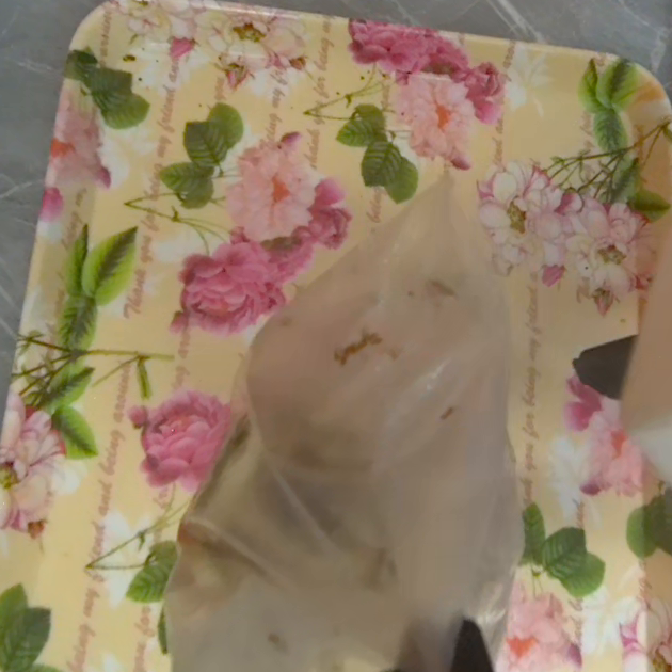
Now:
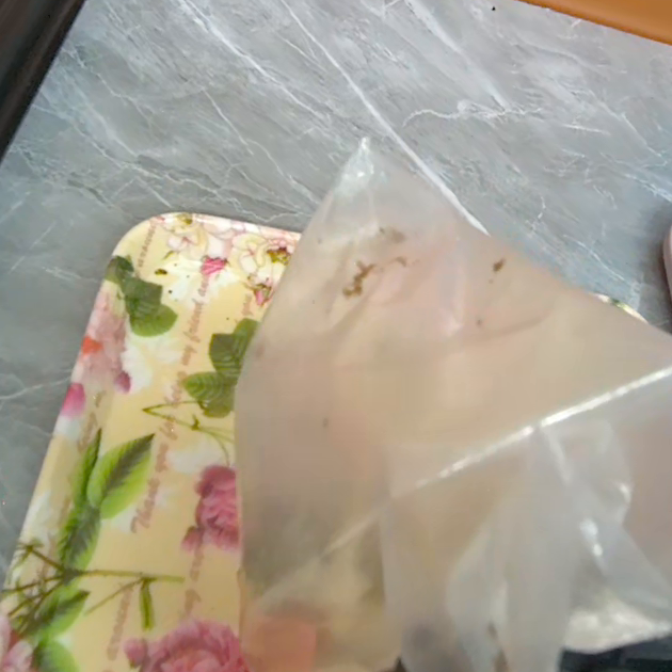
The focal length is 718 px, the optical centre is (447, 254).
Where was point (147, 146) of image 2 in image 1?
out of view
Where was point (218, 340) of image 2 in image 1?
[192, 129]
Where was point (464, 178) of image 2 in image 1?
out of view
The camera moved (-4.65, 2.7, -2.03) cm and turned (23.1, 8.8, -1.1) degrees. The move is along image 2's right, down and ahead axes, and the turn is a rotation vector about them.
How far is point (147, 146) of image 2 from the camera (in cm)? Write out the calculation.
Match in image 1: out of view, so can't triangulate
Estimated depth ≈ 29.0 cm
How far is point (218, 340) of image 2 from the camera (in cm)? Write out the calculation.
Match in image 1: (192, 129)
Lens distortion: small, but non-square pixels can throw off triangulation
Estimated depth ≈ 24.9 cm
